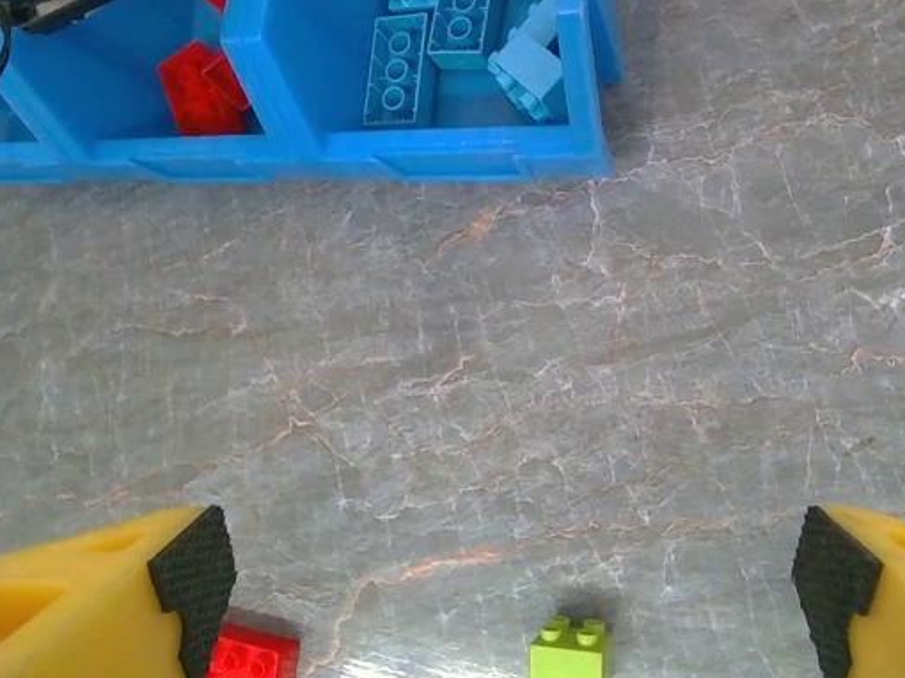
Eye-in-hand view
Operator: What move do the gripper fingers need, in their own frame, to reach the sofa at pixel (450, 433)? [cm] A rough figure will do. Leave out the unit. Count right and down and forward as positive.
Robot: Not in this picture.
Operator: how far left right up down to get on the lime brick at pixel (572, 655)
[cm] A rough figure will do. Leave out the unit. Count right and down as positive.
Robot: [3, 20]
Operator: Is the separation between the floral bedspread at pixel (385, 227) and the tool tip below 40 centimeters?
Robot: No floral bedspread visible.
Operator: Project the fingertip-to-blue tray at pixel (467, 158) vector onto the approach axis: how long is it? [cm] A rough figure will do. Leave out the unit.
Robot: 25
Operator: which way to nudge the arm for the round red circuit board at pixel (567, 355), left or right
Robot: Not visible.
